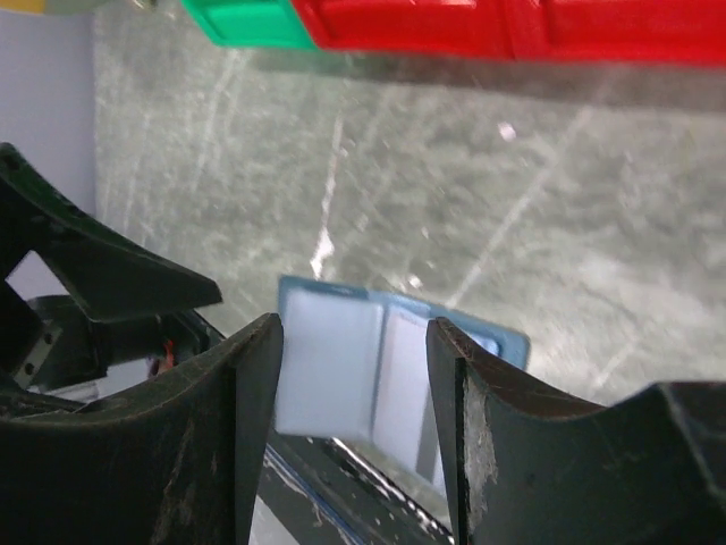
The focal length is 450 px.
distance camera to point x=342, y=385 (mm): 277
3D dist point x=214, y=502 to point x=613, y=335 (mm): 168
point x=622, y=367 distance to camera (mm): 186
